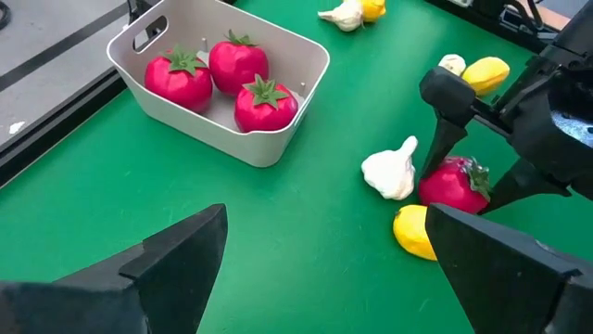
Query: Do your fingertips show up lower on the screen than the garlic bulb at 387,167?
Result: yes
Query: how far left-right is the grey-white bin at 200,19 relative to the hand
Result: left by 0.131 metres
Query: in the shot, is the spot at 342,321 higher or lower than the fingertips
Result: lower
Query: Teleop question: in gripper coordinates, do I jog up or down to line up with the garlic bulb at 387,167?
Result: down
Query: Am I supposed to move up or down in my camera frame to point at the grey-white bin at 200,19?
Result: up
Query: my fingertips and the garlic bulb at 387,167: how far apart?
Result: ~0.234 metres
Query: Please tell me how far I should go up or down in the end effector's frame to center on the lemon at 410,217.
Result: down by 0.092 metres
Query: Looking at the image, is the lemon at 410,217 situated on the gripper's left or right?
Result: right
